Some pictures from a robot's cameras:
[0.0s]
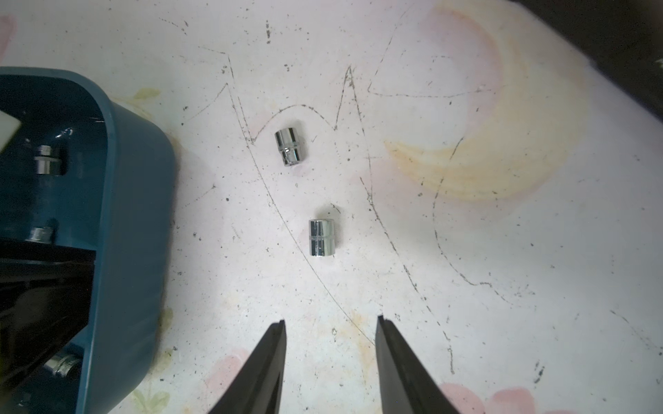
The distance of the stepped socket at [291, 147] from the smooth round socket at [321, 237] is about 6.9 centimetres.
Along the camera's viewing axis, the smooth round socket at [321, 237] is 17.5 centimetres out.
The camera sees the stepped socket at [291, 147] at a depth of 18.0 centimetres.
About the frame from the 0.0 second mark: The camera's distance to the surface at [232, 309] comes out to 19.9 centimetres.
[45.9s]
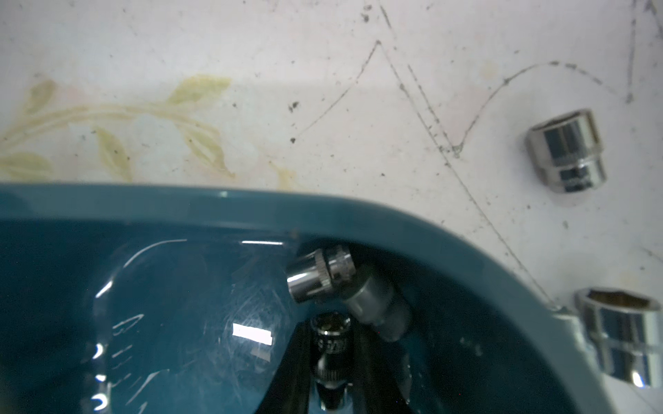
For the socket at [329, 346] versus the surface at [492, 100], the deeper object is the surface at [492, 100].
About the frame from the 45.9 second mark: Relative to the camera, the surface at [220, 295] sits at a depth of 10.1 centimetres.
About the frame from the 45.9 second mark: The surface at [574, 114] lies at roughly 8.4 centimetres from the camera.
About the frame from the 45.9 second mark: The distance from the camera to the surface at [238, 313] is 10.1 centimetres.
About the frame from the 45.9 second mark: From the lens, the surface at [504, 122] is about 9.8 centimetres away.
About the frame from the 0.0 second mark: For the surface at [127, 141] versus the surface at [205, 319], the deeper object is the surface at [205, 319].
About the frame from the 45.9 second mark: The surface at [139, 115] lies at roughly 10.5 centimetres from the camera.
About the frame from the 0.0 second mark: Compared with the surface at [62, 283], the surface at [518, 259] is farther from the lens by 2.9 centimetres.
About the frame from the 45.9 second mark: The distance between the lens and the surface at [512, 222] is 9.8 centimetres.
